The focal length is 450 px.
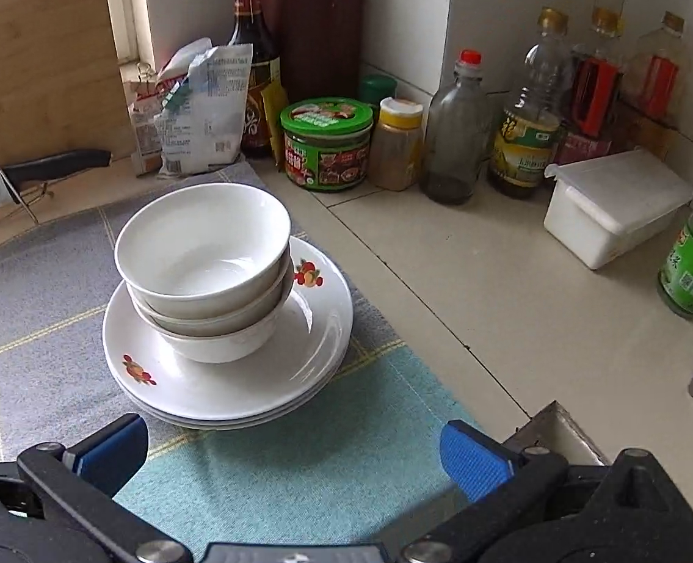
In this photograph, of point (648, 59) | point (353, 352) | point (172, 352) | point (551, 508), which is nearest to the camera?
point (551, 508)

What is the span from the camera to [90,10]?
381 millimetres

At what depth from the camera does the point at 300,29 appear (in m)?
0.491

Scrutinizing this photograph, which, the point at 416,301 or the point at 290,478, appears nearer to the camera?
the point at 290,478

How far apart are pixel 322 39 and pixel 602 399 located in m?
0.495

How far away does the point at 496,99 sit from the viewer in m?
0.520

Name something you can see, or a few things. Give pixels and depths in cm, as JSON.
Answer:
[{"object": "knife block", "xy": [312, 19], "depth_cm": 48.6}, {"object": "white box", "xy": [617, 203], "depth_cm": 42.1}]

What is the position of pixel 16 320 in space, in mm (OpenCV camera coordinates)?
(-308, 32, 345)

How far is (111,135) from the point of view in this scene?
450mm

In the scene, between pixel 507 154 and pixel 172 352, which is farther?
pixel 507 154

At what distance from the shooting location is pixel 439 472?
0.930 ft

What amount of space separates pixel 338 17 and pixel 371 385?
43.4 centimetres

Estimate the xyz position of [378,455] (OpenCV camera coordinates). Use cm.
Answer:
(2.3, 11.6, 29.0)

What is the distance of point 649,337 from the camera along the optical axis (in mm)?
390

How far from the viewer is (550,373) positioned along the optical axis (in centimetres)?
35.2

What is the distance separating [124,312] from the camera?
316mm

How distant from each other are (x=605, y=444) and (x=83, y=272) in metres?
0.497

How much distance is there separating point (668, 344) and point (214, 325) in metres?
0.437
